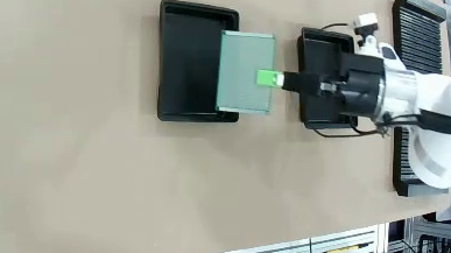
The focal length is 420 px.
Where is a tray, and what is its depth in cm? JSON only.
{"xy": [191, 28], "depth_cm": 67.2}
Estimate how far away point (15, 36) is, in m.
0.544
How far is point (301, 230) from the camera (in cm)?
78.8
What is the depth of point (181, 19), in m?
0.663
